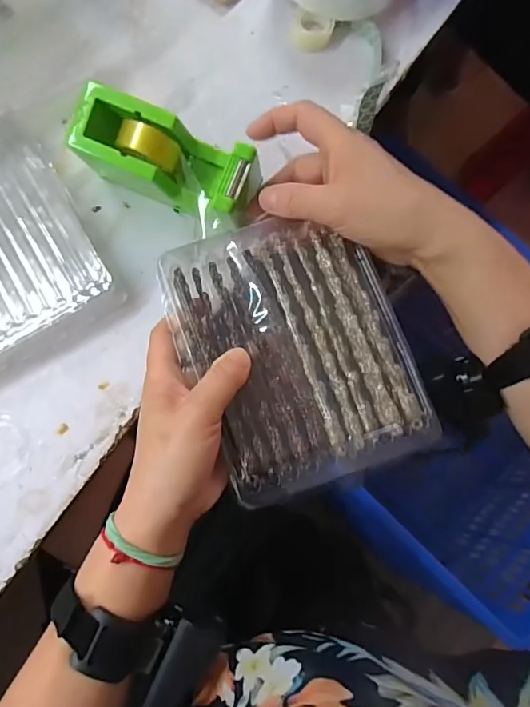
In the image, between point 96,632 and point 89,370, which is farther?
point 89,370

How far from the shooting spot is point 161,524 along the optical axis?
0.27 m

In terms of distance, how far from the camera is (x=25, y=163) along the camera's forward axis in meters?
0.38

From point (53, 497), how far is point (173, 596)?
0.16 meters

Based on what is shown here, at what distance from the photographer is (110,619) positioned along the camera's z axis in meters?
0.26

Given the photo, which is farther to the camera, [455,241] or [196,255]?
[196,255]

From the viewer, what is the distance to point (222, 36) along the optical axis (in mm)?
434

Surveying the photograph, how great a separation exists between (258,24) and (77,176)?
22.2 centimetres

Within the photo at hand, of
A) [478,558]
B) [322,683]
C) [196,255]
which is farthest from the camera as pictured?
[478,558]

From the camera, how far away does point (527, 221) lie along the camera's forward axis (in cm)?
133.2

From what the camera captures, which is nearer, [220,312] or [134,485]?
[134,485]

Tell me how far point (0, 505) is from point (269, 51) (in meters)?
0.45

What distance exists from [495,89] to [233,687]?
116.5cm

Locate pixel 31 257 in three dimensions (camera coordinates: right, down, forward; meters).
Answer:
(-0.191, -0.077, 0.368)

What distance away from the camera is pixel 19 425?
0.34 m

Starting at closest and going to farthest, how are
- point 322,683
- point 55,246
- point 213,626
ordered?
point 322,683
point 213,626
point 55,246

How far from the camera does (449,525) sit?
3.403 feet

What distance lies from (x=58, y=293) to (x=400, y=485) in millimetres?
884

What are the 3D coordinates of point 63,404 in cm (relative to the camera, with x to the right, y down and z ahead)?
(-15.8, 4.0, 35.0)

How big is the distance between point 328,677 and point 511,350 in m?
0.22

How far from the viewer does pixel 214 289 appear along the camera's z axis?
33.5 cm

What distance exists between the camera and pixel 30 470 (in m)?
0.34

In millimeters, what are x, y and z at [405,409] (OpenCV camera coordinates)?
(91, 39, 319)
